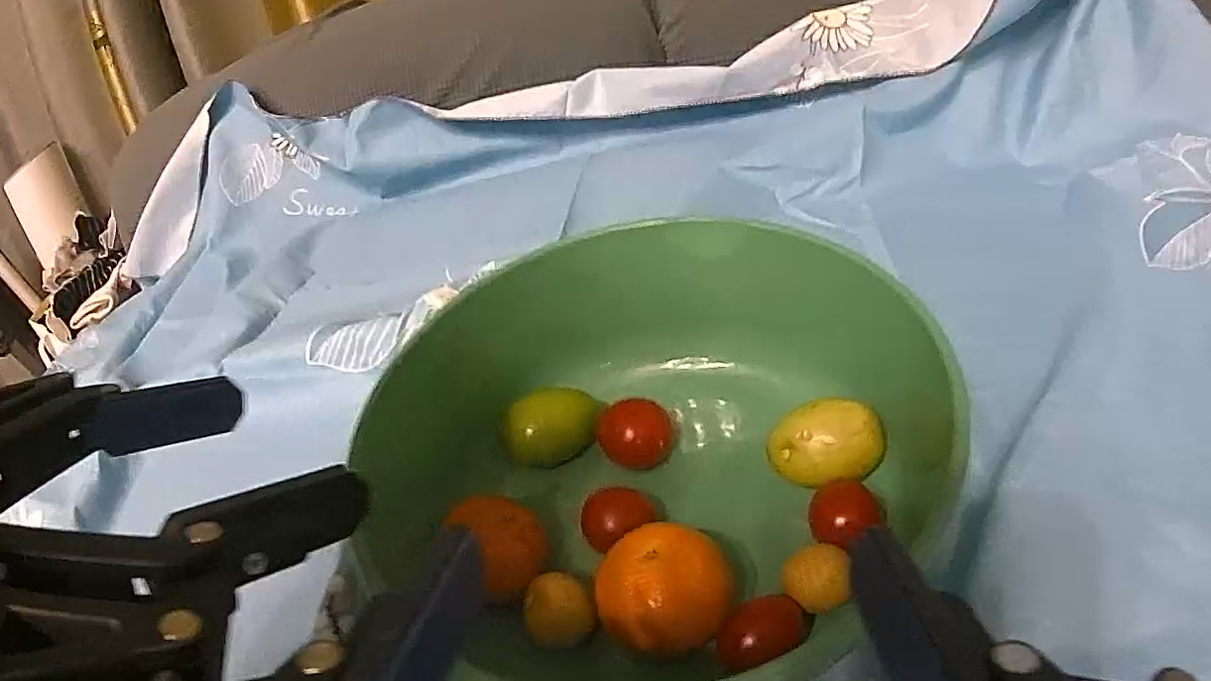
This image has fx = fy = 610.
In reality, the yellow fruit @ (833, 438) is 32 millimetres wide.
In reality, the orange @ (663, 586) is 43 millimetres wide.
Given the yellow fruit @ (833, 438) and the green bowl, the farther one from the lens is the green bowl.
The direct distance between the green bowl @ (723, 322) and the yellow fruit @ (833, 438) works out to 80 millimetres.
